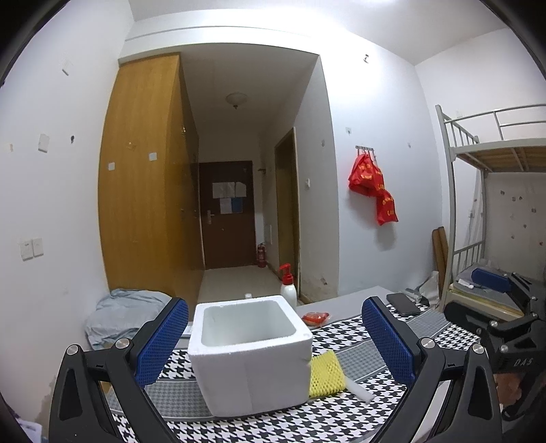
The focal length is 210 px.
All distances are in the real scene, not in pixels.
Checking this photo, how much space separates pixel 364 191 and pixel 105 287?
7.094 ft

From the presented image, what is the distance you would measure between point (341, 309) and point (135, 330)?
1.053 m

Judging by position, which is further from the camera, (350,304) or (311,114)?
(311,114)

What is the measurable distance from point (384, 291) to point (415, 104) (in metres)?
2.395

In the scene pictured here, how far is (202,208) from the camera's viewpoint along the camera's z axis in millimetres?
3777

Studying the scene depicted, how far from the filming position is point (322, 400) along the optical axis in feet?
0.961

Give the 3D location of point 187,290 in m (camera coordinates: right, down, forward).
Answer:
(-0.867, 0.530, 1.928)

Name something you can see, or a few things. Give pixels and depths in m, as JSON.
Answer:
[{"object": "foam box", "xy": [253, 354], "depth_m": 0.249}]

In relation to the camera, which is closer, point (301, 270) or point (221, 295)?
point (301, 270)

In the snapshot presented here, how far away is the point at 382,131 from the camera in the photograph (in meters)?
1.592

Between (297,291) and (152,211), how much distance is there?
5.984ft

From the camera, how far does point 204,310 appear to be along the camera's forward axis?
369 mm

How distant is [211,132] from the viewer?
3.444 m

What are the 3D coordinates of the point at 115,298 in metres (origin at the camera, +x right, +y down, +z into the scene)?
(-1.189, 0.455, 1.189)

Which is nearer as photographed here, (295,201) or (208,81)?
(208,81)

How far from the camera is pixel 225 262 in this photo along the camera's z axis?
3.998 metres

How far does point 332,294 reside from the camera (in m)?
1.731

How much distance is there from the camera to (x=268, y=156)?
3349 mm
